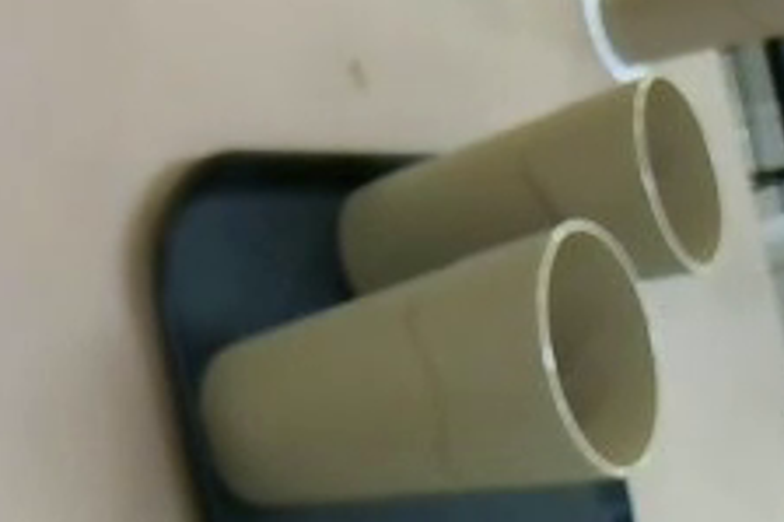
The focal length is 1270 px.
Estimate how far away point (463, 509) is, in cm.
61.7
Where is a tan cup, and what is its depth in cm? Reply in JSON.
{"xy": [498, 369], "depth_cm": 39.2}
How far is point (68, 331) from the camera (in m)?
0.422
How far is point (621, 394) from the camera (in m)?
0.458
